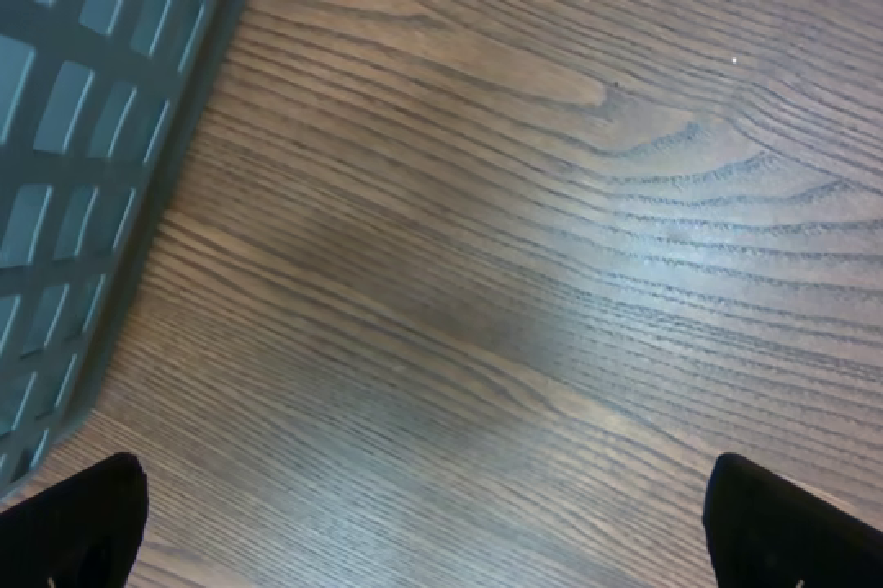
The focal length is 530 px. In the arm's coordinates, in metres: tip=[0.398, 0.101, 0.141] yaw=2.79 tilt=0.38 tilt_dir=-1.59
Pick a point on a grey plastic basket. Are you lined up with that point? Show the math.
Grey plastic basket: pixel (49, 95)
Spot straight below the gripper: (458, 338)
Gap right in the image ≈ -0.107 m
Gap up in the image ≈ 0.083 m
Image right, in the arm's axes = (cos(yaw), sin(yaw)) = (cos(2.79), sin(2.79)) = (-0.939, 0.344)
Image up, in the arm's axes = (-sin(yaw), cos(yaw)) = (-0.344, -0.939)
Move = gap right * image right + gap up * image up = -0.107 * (-0.939, 0.344) + 0.083 * (-0.344, -0.939) = (0.072, -0.115) m
New position = tip + move = (0.398, 0.101) + (0.072, -0.115) = (0.470, -0.014) m
Distance to move = sqrt(0.072^2 + (-0.115)^2) = 0.136 m
Lined up (within 0.02 m)? 0.136 >= 0.02, so no
